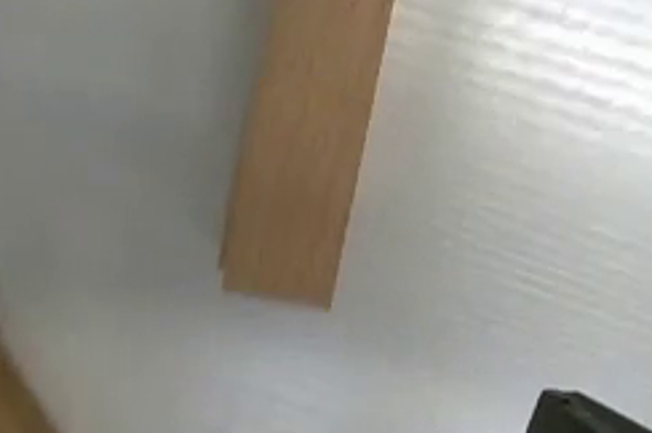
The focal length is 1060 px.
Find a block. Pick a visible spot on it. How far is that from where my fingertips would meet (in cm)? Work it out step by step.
Where the fingertips would meet: at (216, 414), depth ≈ 14.9 cm
Block: at (303, 142), depth ≈ 21.2 cm
Ahead = object depth − fingertip depth = 21.2 − 14.9 = 6.3 cm
Right of the fingertips ≈ 1.6 cm
Down from the fingertips ≈ -4.5 cm
Distance = √(ahead² + right² + down²) = √(6.3² + 1.6² + (-4.5)²) = 7.9 cm
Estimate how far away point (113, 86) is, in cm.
23.9
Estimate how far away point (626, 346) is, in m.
0.251
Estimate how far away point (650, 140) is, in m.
0.235
